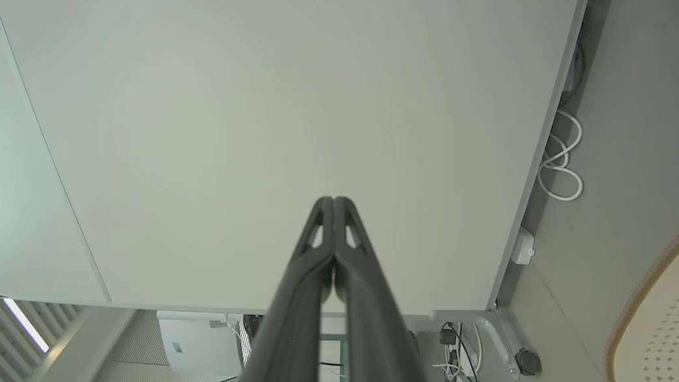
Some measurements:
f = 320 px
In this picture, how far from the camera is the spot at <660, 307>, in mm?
Roughly 377 millimeters from the viewpoint.

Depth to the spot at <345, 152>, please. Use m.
Its depth is about 0.742 meters.

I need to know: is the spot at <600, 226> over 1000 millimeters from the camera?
No.

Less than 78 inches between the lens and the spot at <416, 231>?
Yes.

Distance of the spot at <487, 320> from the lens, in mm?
The spot at <487, 320> sits about 962 millimeters away.

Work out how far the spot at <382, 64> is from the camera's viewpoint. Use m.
About 0.649 meters.

